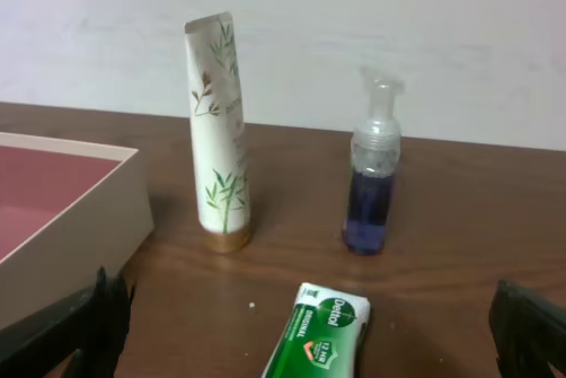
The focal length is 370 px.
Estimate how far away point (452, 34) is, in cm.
52.0
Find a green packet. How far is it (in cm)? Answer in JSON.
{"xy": [314, 354], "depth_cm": 23.4}
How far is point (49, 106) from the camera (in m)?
0.643
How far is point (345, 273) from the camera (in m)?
0.336
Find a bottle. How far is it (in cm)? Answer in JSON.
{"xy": [376, 137], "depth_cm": 31.5}
